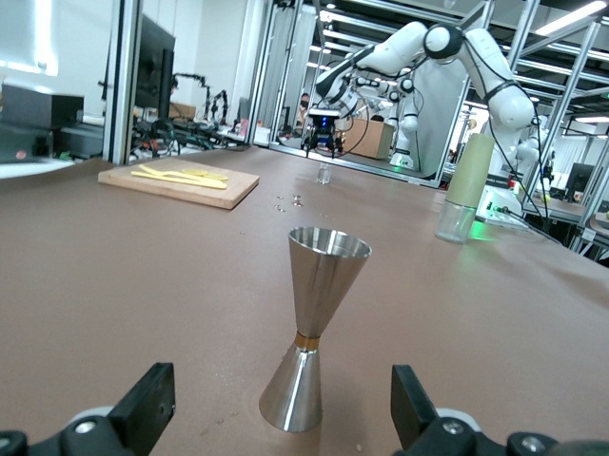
Operator: Find which of the surface at (63, 443) and the upright steel jigger at (317, 322) lies farther from the camera.
Robot: The upright steel jigger at (317, 322)
Operator: Calculate the distance from the upright steel jigger at (317, 322) to the surface at (63, 443). A rough figure will do.
Robot: 5 in
Operator: What's the straight distance from the surface at (253, 93) over to the surface at (169, 196)? A rough figure will do.
Robot: 55 in
Operator: Is the camera more than 4 in away from the surface at (51, 365)?
Robot: Yes
Operator: Report the depth value at the surface at (169, 196). A rough figure will do.
Robot: 26 in
